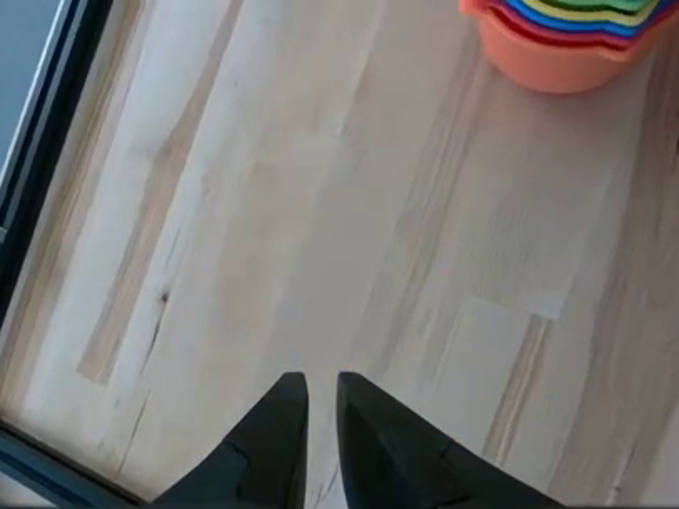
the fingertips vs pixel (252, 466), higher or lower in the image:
Higher.
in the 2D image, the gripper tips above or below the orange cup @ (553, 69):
Below.
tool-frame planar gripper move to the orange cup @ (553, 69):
114 millimetres right; 73 millimetres up.
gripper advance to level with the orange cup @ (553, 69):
168 millimetres.
